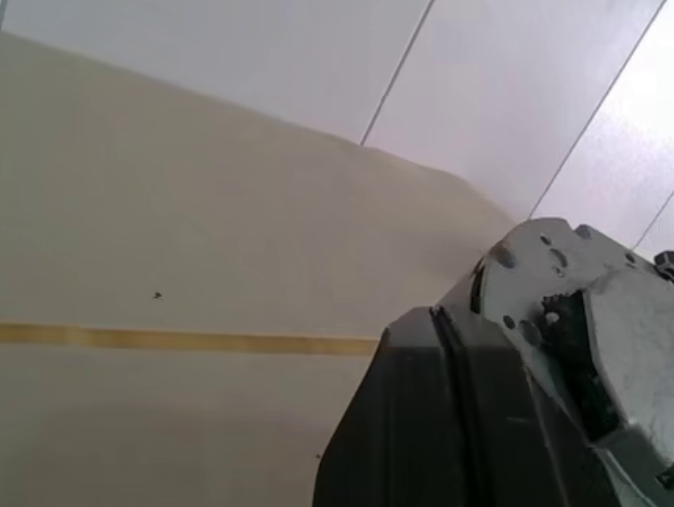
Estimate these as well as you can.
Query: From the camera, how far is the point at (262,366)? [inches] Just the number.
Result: 10.3
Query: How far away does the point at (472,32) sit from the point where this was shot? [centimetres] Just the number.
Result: 74.3
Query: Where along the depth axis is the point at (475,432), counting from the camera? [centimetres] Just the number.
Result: 6.4
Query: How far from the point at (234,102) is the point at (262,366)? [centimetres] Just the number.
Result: 44.6
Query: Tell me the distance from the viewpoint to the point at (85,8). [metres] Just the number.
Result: 0.545
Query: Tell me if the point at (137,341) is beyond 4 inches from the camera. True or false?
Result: True
